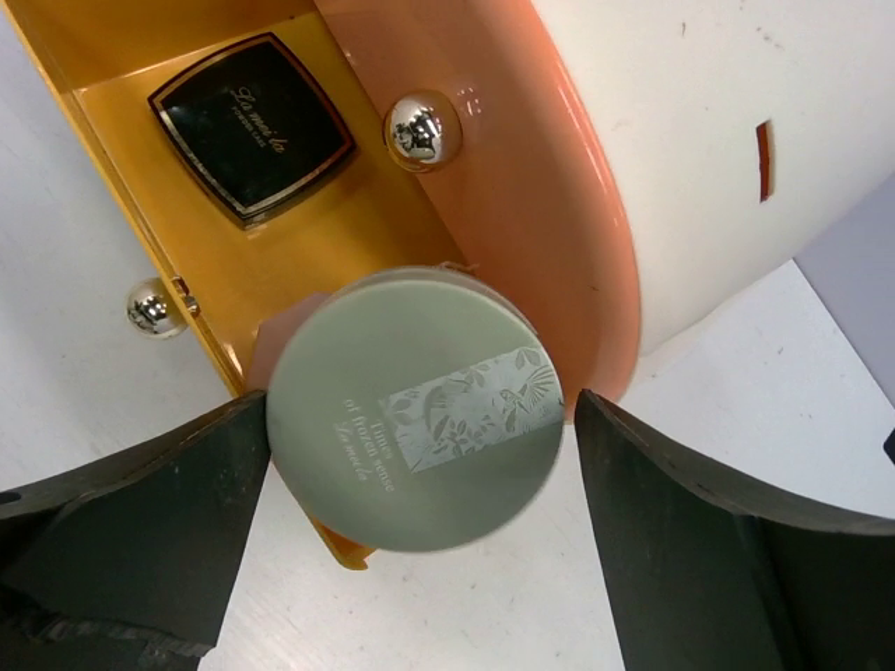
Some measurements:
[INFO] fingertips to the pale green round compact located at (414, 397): 16 mm
